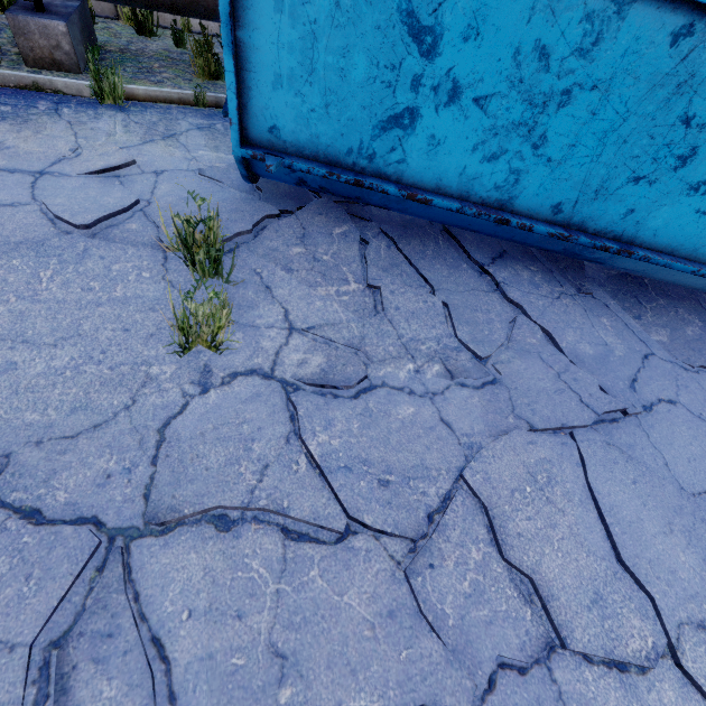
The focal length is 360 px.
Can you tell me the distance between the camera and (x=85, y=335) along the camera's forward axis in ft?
6.88

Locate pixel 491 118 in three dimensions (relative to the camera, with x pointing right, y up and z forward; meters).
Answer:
(0.89, 1.50, 2.28)

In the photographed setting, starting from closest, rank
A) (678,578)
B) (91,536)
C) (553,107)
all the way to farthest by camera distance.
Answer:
1. (91,536)
2. (678,578)
3. (553,107)

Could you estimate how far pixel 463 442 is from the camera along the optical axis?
7.15 ft

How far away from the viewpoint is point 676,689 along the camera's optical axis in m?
1.58

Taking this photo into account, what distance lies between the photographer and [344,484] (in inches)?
70.3

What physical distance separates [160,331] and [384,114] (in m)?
2.02

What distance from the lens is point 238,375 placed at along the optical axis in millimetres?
2173

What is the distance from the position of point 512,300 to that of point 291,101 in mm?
2279

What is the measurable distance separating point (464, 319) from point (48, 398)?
8.85 ft

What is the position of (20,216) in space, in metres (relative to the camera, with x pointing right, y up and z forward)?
(-2.49, 1.02, 2.69)

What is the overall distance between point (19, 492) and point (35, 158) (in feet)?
10.4

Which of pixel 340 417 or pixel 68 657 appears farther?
pixel 340 417

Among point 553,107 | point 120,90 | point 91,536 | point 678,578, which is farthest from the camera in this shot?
point 120,90

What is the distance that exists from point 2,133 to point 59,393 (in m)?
3.09

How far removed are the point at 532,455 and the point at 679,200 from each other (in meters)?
2.09

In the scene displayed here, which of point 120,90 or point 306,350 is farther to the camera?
point 120,90

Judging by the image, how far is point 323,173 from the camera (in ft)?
8.74

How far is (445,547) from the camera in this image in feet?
5.71

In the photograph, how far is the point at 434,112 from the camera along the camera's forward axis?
90.8 inches

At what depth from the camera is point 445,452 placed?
2.10 metres

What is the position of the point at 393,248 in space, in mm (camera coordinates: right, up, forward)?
(381, 972, 3323)

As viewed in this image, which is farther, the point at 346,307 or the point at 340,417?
the point at 346,307
